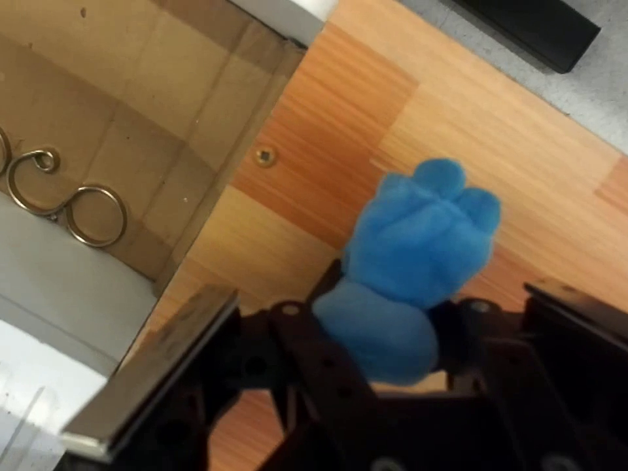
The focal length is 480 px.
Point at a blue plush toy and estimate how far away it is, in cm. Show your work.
Position in the image: (417, 249)
Opposite edges: (351, 239), (455, 293)
Size in pixels = sqrt((455 - 351)^2 + (293 - 239)^2) = 117 px
Actual size: about 3.0 cm
Distance from the camera = focal length * actual size / size in pixels = 480 * 3.0 / 117 = 12.3 cm
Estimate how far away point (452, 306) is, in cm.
12.7
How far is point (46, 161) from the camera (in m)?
0.278
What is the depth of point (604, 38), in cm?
73.1
